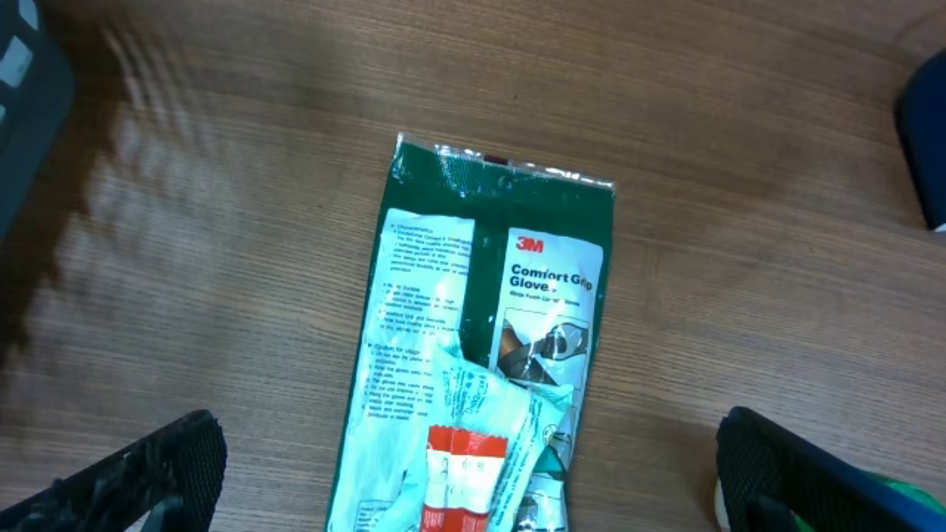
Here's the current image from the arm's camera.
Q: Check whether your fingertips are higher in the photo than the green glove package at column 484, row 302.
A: No
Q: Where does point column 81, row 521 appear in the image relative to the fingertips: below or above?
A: Below
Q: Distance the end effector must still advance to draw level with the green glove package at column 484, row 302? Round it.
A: About 16cm
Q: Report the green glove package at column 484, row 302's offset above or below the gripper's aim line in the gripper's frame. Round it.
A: 6cm down
